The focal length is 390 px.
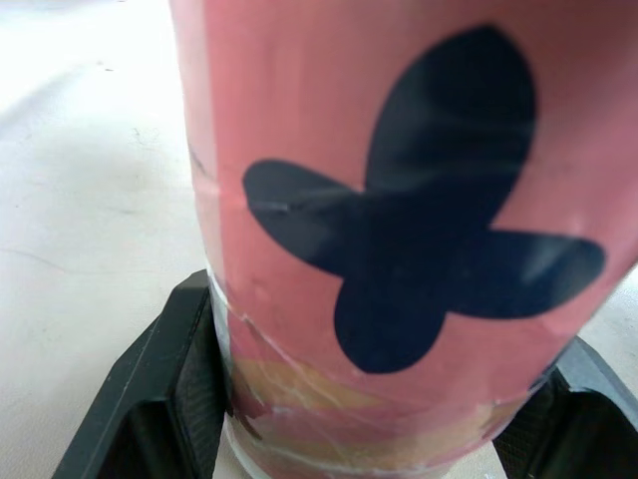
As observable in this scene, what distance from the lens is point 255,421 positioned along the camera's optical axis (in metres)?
0.066

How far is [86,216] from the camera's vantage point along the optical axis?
0.144 m

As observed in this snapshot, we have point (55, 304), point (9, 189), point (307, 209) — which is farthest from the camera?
point (9, 189)

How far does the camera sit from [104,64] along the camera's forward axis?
0.756 feet

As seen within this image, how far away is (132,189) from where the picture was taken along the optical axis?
0.515 ft

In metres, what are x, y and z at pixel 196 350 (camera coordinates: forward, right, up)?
(0.063, -0.020, -0.018)

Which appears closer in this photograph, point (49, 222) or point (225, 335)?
point (225, 335)

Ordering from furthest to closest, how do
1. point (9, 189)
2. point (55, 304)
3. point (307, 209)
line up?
point (9, 189) → point (55, 304) → point (307, 209)

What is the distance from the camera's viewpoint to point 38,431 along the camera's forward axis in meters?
0.092

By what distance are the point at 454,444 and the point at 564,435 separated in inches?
0.70

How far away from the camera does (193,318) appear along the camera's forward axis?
0.214 feet

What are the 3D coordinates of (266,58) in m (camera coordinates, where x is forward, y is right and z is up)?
(0.045, -0.006, 0.021)

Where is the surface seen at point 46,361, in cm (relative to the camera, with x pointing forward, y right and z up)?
(10.2, -7.2, -3.2)

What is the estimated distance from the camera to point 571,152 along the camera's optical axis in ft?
0.147

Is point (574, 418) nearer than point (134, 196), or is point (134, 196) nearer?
point (574, 418)

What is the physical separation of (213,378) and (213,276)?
2.0cm

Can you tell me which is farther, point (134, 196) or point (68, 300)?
point (134, 196)

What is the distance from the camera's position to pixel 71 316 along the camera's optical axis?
11.2 centimetres

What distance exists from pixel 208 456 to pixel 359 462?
1.00 inches

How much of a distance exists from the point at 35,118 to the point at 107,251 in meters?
0.111

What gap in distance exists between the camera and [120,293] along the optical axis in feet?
0.392

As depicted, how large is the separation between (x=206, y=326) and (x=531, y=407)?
0.056 m
